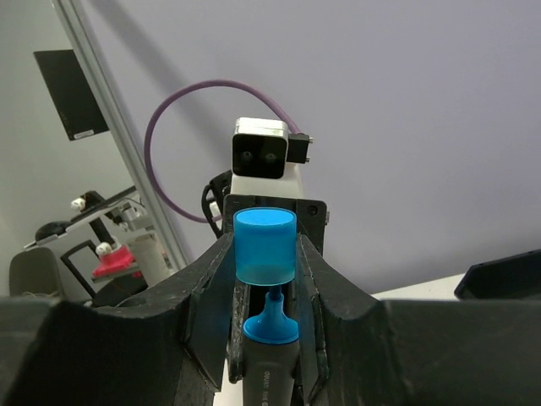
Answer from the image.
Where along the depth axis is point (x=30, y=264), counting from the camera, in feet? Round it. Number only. 8
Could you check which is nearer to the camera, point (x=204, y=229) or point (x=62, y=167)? point (x=204, y=229)
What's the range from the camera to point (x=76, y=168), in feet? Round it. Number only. 7
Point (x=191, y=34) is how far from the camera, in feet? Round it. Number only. 2
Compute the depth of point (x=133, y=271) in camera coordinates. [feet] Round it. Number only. 4
